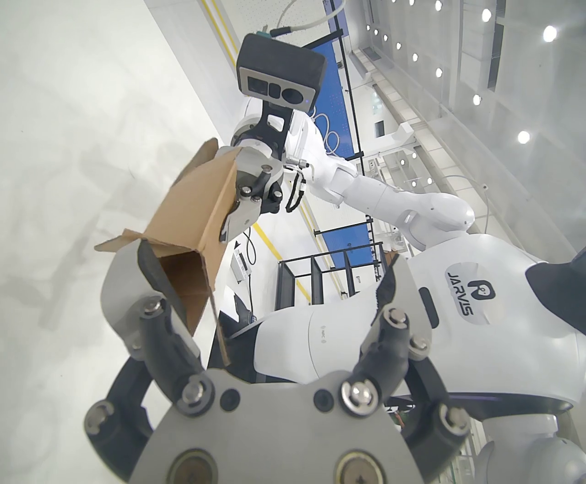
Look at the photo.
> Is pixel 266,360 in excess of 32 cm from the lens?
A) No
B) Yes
B) Yes
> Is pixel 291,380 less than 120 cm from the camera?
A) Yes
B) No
A) Yes
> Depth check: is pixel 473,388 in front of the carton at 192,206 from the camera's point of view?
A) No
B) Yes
A) No
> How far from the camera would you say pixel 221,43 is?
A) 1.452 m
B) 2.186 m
B) 2.186 m
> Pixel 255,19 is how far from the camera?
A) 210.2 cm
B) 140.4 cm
A) 210.2 cm
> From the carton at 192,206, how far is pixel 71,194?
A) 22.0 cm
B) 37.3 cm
A) 22.0 cm
